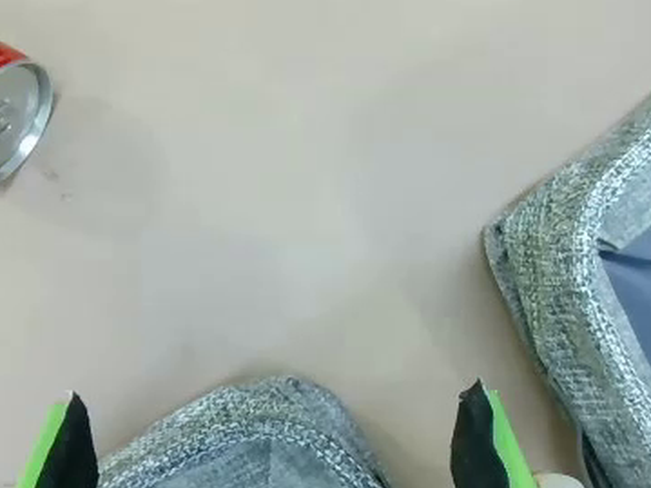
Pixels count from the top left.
- the spot at (428, 436) camera range: 234 mm
- the spot at (376, 436) to the spot at (428, 436) straight line: 20 mm
- camera-to-spot at (350, 381) distance: 237 mm
